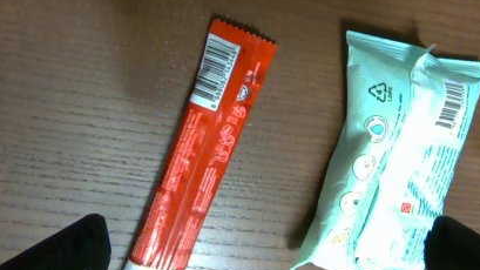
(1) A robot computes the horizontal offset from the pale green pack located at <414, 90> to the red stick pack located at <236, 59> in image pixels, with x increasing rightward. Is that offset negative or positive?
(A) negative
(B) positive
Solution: (A) negative
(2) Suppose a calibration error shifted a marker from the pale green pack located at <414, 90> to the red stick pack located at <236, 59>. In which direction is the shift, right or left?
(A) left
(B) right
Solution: (A) left
